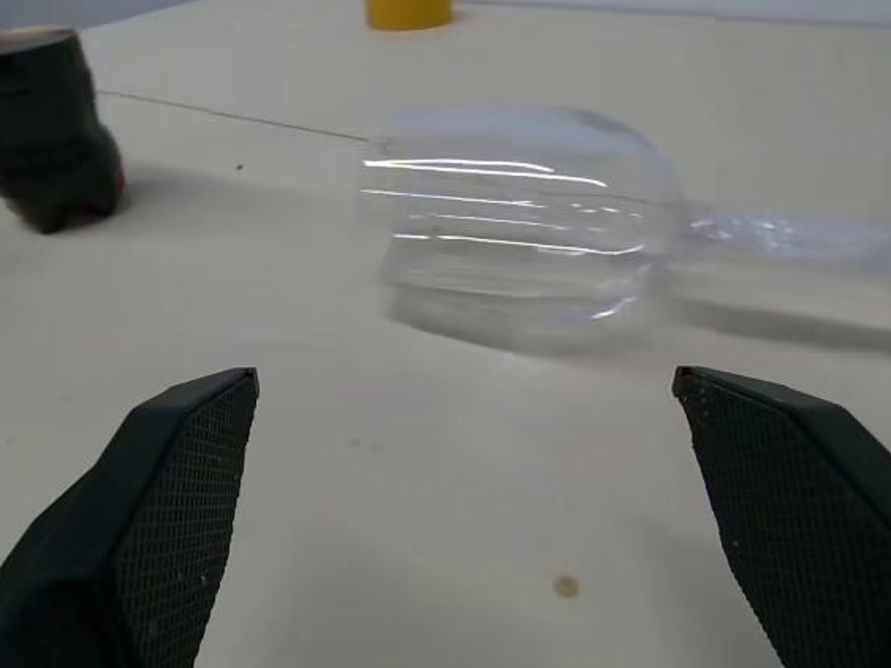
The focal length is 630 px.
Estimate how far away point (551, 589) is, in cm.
13.1
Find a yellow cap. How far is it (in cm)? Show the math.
Position in the image: (402, 2)
Edges: (366, 1), (451, 1)
Apparent span = 451 - 366 = 85 px
Real span ≈ 7.9 cm
Depth = focal length * real span / apparent span = 630 * 7.9 / 85 = 58.6 cm
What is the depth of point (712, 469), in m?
0.09
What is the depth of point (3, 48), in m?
0.25
